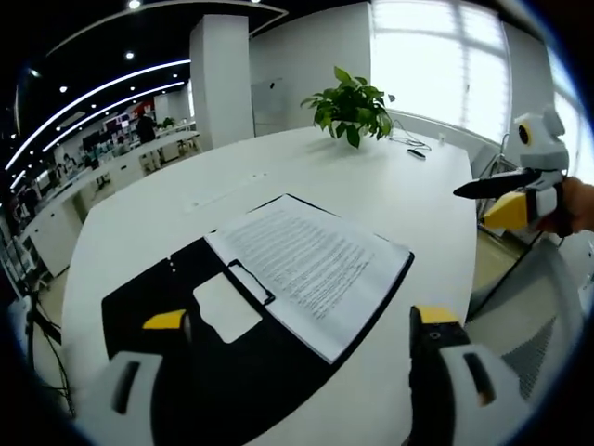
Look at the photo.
Checking: how far is point (458, 190) from my camera right now?
=> 21.1cm.
What's the depth of the folder at (159, 296) in this frame?
=> I'd estimate 23.1cm.
how far away is point (170, 111) from the camera in this shot
=> 460.7cm from the camera.
Please determine how far apart the folder at (159, 296) and point (170, 111) are.
=> 702.7cm or so.
